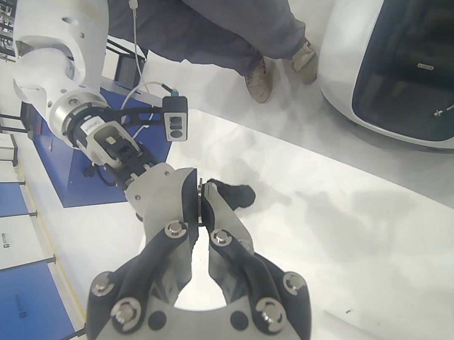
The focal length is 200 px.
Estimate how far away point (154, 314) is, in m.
0.061
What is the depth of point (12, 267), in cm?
303.8
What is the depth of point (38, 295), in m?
2.849
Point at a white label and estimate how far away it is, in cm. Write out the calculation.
Position in the image: (92, 124)
Opposite edges: (83, 130), (100, 118)
Size in pixels = sqrt((100 - 83)**2 + (130 - 118)**2) = 21 px
Physical size ~ 2.4 cm
Depth = focal length * physical size / size in pixels = 200 * 2.4 / 21 = 22.9 cm
